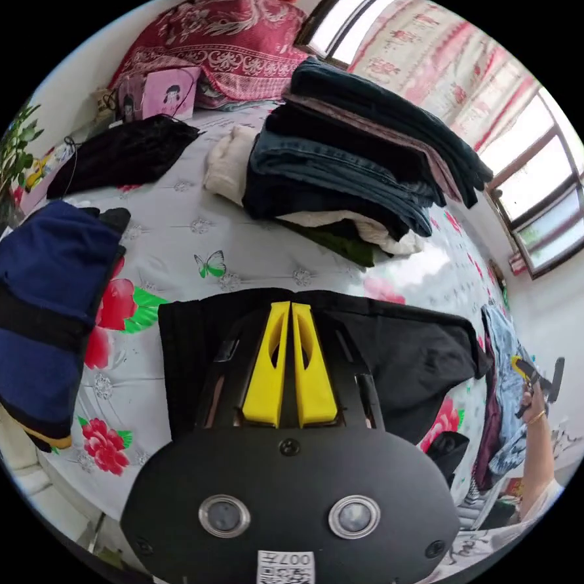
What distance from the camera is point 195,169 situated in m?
0.334

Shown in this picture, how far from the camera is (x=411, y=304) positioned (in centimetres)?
40.2

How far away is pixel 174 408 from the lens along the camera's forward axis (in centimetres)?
15.5

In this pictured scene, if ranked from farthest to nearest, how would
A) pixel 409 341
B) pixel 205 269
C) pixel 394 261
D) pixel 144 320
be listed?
1. pixel 394 261
2. pixel 409 341
3. pixel 205 269
4. pixel 144 320

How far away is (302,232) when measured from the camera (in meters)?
0.348

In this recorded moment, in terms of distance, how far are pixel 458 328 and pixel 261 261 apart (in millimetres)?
629

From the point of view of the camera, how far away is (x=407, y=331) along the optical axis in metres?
0.339

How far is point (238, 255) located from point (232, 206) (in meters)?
0.116

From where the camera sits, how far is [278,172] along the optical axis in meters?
0.239

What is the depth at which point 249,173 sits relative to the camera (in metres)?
0.261

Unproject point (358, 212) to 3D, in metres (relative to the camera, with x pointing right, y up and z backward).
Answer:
(0.119, 0.144, -0.305)

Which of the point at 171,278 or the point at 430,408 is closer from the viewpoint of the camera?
the point at 171,278

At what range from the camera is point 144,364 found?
18.0cm

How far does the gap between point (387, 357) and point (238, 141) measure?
56.9cm

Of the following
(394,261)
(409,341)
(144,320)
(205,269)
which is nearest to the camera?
(144,320)

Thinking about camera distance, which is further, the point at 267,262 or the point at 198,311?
the point at 267,262

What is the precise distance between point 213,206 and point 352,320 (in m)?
0.322

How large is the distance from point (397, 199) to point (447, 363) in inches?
16.23

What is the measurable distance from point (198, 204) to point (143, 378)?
0.303 meters

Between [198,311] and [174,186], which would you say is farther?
[174,186]

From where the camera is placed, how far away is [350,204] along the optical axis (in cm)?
28.8

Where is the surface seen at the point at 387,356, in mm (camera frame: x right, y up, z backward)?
(172, -114, -293)

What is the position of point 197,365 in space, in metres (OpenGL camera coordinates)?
(-0.107, -0.081, -0.181)
